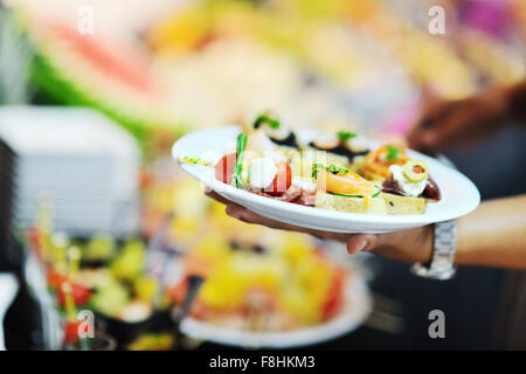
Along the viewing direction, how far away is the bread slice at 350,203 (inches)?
Approximately 24.1 inches.
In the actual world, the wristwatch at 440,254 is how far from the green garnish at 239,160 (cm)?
That's roughly 22.9 centimeters.
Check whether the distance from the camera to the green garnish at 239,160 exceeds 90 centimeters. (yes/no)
No.
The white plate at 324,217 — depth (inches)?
Its depth is about 22.7 inches.
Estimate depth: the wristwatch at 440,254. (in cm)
Looks like 72.5 centimeters.
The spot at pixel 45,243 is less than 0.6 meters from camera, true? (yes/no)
No.
